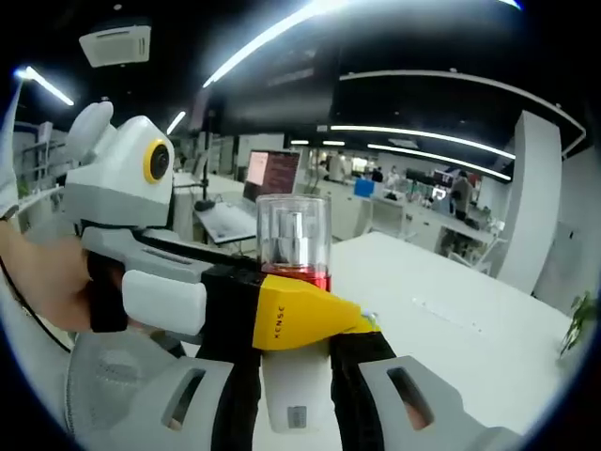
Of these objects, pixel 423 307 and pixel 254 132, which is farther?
pixel 254 132

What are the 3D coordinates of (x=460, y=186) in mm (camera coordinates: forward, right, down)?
(2773, 3081, -754)

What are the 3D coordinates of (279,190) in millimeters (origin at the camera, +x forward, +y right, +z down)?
(668, -62, -123)

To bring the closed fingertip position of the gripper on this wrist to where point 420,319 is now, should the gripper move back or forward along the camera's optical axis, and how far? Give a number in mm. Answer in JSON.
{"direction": "forward", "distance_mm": 307}

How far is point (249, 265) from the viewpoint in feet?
0.344

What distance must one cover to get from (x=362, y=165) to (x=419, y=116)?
2.253 meters

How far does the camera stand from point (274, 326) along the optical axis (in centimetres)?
6.3

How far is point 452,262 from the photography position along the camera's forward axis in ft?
2.733

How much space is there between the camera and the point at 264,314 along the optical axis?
63 millimetres

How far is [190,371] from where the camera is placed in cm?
4.7

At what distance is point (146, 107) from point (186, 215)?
359.4 centimetres

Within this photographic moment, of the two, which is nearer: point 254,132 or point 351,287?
point 351,287

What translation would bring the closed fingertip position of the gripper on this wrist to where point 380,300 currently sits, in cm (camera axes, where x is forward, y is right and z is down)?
(40.2, 23.7, 16.5)

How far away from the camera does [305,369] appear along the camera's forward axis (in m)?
0.081

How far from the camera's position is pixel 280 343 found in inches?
2.52

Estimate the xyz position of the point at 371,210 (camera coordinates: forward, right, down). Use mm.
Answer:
(2083, 811, -170)

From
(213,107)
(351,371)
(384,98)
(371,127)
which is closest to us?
(351,371)

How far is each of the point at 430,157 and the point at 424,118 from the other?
1.767 metres

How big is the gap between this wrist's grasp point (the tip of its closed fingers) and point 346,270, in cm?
60.0

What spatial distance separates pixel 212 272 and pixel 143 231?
0.076m

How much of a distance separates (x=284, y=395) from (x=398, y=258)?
89.5cm

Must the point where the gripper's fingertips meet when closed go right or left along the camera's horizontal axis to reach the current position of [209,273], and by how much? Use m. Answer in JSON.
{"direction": "left", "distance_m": 0.041}

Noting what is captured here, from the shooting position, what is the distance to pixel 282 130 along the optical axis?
1.837 ft

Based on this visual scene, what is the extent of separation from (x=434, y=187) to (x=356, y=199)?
3.072 m

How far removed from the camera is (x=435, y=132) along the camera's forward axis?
11.643 ft

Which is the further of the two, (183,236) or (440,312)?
(183,236)

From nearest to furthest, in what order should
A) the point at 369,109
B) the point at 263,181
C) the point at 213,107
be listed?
the point at 263,181 → the point at 213,107 → the point at 369,109
